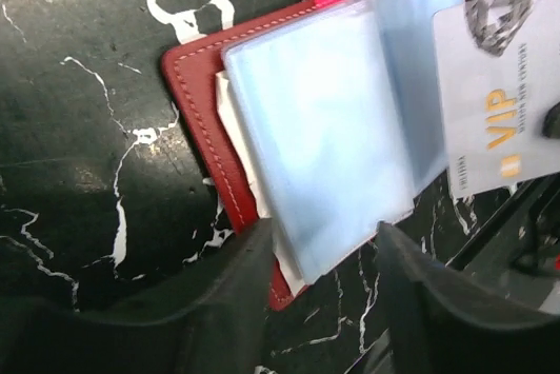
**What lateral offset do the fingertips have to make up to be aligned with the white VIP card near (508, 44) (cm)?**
Right 6.8cm

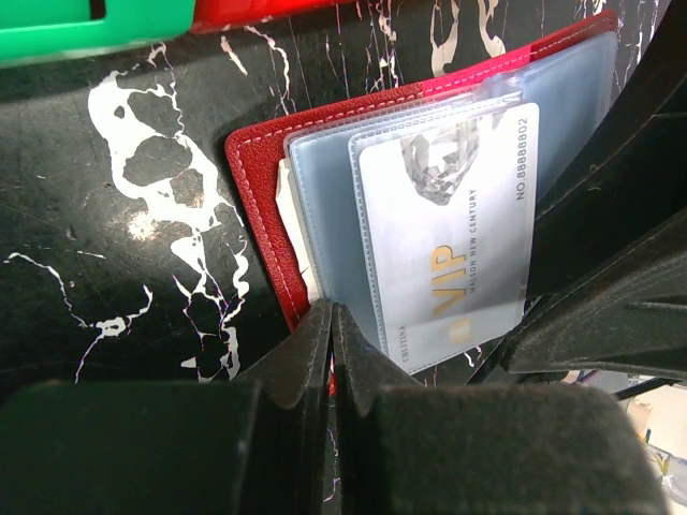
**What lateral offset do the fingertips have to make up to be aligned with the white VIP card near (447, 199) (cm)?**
Right 3.4cm

